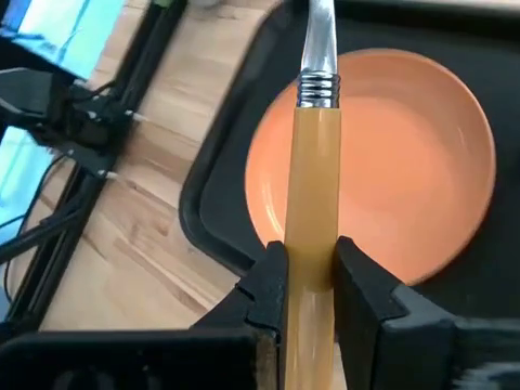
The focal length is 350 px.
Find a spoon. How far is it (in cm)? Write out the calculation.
Position in the image: (312, 185)
Edge pixels: (287, 194), (338, 196)
Apparent size = √((338 − 287)² + (196 − 194)²) = 51 px
True size ≈ 1.5 cm
Depth = focal length × true size / apparent size = 350 × 1.5 / 51 = 10.3 cm
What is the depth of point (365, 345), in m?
0.068
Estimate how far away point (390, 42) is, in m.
0.398
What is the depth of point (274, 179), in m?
0.418
